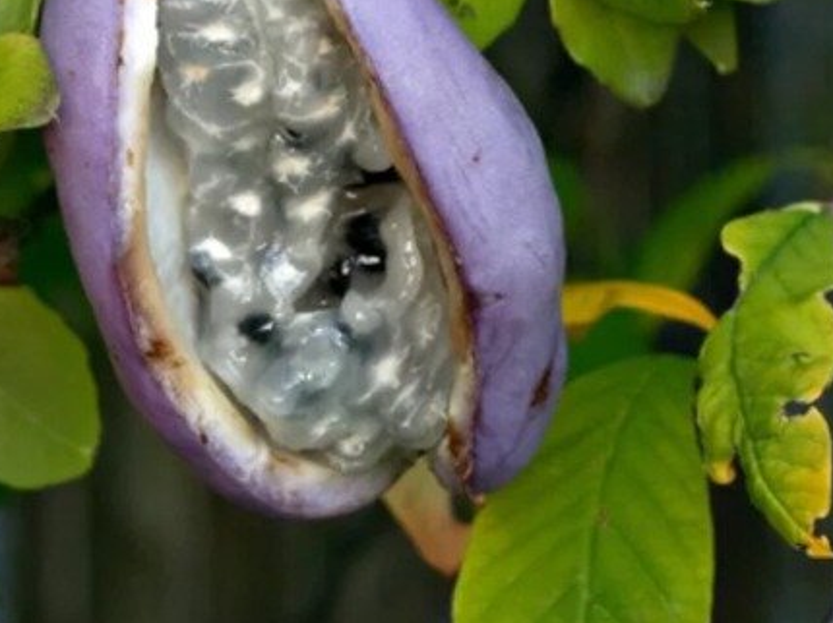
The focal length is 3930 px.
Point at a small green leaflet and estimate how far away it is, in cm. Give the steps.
Position in the image: (777, 370)
Edge pixels: (777, 533), (785, 207)
Span in pixels = sqrt((785 - 777)^2 + (533 - 207)^2) = 326 px
Real span ≈ 4.2 cm
Distance from the camera = focal length * real span / span in pixels = 3930 * 4.2 / 326 = 50.6 cm
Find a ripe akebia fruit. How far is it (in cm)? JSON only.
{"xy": [289, 148], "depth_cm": 49.3}
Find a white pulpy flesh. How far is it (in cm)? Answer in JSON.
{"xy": [287, 173], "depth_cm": 49.5}
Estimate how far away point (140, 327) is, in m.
0.479
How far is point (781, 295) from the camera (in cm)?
51.5
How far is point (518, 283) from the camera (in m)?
0.476
